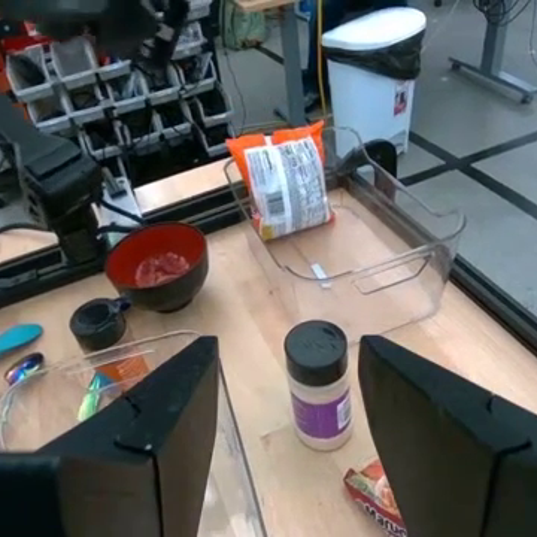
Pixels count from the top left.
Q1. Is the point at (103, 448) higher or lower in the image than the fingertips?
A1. The point at (103, 448) is lower in the image.

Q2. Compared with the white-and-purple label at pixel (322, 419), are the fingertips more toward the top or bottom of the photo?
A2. The fingertips are closer to the top edge than the white-and-purple label at pixel (322, 419).

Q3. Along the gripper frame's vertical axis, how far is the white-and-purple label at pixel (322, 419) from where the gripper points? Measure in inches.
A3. It's 7.0 in down.

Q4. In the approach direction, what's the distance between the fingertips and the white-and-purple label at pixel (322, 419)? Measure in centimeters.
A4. The white-and-purple label at pixel (322, 419): 20.5 cm.

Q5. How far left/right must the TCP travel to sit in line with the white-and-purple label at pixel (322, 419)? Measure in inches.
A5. 2.0 in to the right, approximately.

